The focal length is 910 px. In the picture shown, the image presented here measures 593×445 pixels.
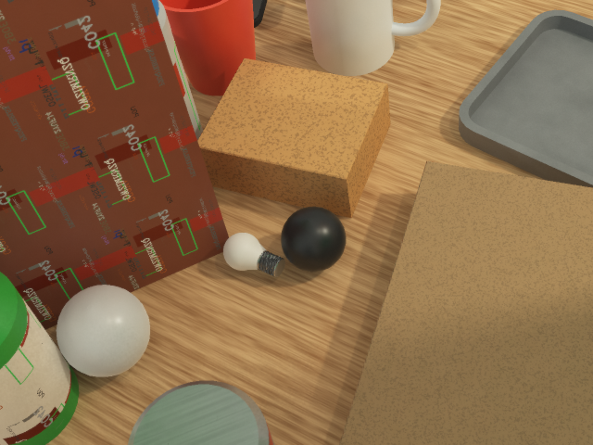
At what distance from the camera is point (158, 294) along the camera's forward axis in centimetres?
61.0

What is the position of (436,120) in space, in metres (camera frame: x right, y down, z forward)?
(0.104, -0.076, 0.670)

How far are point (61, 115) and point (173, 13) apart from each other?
18.4cm

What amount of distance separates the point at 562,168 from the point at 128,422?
0.33 meters

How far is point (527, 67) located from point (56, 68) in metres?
0.38

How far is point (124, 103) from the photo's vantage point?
1.614 feet

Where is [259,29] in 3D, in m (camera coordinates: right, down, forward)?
(-0.030, -0.160, 0.755)

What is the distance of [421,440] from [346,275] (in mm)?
143

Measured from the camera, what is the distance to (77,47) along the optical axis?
45.4 centimetres

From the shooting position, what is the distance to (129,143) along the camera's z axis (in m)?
0.51

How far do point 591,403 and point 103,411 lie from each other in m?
0.29

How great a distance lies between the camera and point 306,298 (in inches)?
23.34

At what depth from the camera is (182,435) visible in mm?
414

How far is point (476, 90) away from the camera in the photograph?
0.66 m

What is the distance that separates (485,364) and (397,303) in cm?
6.4

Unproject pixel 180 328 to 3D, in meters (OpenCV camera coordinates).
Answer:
(-0.076, 0.069, 0.592)

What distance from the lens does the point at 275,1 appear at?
773 millimetres

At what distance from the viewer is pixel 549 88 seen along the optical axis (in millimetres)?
670
